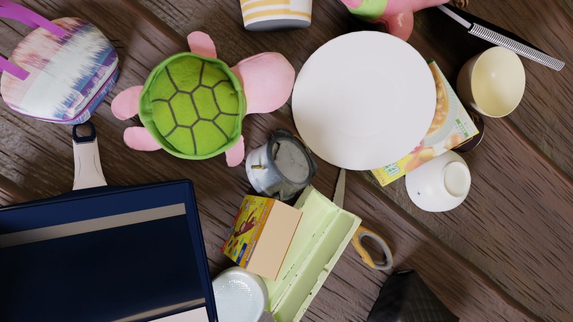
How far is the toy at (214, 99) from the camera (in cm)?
54.3
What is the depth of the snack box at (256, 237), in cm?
54.2
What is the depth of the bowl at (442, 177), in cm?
69.6
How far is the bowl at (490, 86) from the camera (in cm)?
72.3
